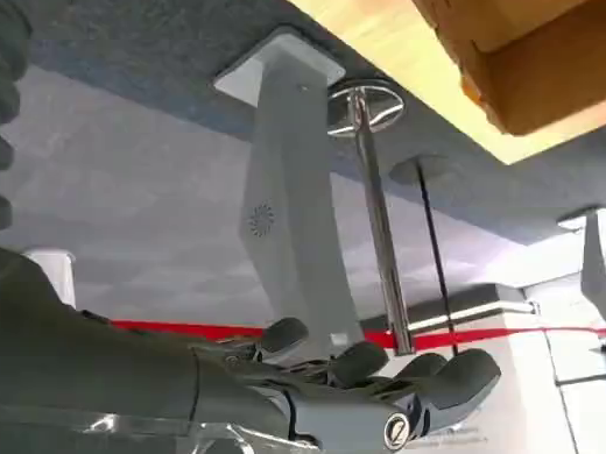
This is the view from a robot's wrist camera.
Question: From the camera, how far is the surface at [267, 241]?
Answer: I'd say 132.6 cm.

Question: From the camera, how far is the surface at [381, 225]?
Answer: I'd say 161.9 cm.

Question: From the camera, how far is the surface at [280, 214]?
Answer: I'd say 130.5 cm.

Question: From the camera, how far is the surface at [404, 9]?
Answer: I'd say 37.6 cm.

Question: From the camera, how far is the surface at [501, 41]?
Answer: I'd say 30.1 cm.

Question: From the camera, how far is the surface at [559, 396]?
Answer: I'd say 515.7 cm.

